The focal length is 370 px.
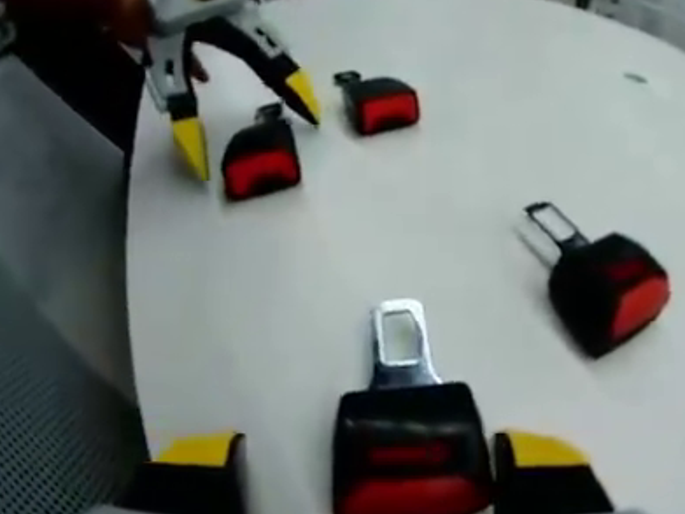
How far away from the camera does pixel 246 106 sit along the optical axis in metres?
0.381

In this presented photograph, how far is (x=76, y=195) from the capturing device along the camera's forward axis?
0.245 m

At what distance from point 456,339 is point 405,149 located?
0.522ft

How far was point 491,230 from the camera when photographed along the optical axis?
0.637ft

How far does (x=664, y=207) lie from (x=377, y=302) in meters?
0.219

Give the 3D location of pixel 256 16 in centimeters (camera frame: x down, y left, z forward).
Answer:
(-20.0, 7.3, 25.5)

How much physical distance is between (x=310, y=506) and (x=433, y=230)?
151 mm

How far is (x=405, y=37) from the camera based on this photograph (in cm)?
51.4

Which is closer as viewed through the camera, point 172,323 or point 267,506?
point 267,506

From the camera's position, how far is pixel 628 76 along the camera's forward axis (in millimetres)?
370

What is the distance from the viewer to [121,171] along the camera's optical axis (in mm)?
332

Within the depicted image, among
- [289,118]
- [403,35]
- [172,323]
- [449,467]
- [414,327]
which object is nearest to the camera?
[449,467]

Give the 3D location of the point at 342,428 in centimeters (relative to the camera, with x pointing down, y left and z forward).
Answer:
(5.4, 0.0, 10.8)

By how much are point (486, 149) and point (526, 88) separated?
15.6cm

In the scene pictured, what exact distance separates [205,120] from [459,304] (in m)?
0.345

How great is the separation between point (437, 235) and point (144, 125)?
1.371 feet

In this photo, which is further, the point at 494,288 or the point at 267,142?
the point at 267,142

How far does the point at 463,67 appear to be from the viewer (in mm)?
384

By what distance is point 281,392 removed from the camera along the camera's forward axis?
0.485 feet

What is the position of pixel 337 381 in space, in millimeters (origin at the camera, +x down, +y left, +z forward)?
(52, 2, 148)

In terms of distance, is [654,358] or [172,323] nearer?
[654,358]

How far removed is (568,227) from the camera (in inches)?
6.85

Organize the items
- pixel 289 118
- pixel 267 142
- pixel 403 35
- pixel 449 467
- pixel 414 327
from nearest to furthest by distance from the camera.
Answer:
pixel 449 467
pixel 414 327
pixel 267 142
pixel 289 118
pixel 403 35
